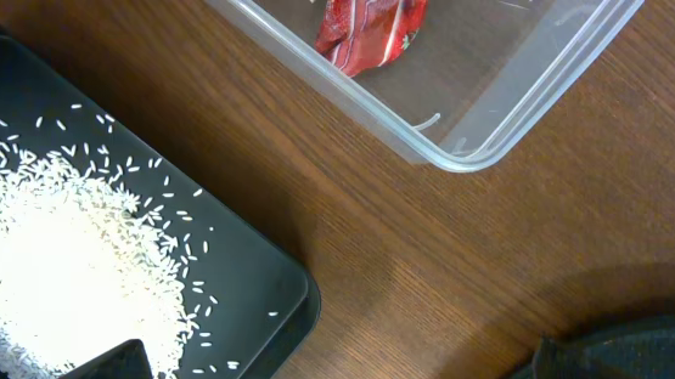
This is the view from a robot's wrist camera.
gripper-frame in-plane TCP move to the black rectangular tray at (11, 90):
Left 20.1 centimeters, then up 3.9 centimeters.
gripper advance needed to reach the black rectangular tray at (11, 90):
17.5 centimeters.
